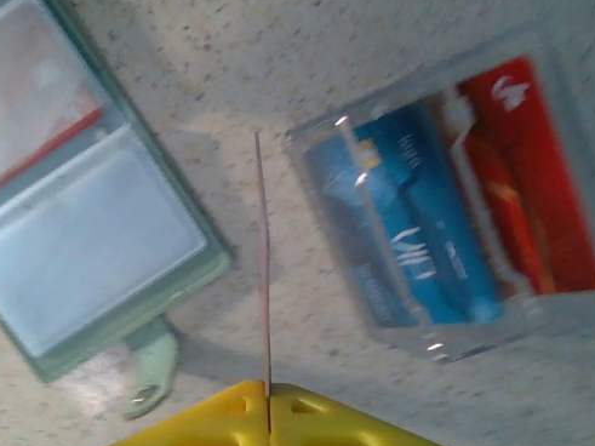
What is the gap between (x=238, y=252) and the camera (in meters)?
0.214

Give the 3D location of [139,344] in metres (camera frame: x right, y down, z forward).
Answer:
(-0.072, 0.055, 0.210)

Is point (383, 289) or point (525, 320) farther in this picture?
point (383, 289)

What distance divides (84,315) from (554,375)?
0.225 metres

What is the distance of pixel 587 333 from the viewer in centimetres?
23.6

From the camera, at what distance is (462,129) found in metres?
0.168

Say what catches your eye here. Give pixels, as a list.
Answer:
- clear plastic tray (445, 342)

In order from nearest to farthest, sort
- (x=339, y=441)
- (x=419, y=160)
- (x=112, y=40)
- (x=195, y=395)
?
1. (x=339, y=441)
2. (x=419, y=160)
3. (x=112, y=40)
4. (x=195, y=395)

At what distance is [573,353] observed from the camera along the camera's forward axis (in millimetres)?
237

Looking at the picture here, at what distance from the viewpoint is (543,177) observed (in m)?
0.167

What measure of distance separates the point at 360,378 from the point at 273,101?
0.135 metres

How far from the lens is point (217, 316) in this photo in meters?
0.216

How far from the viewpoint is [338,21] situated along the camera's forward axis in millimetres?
206

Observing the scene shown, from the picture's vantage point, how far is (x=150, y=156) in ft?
0.645

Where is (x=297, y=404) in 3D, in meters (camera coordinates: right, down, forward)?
(0.000, 0.031, 0.080)

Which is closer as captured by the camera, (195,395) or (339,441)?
(339,441)

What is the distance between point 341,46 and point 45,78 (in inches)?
4.89

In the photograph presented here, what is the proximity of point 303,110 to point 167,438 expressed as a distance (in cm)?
16.4
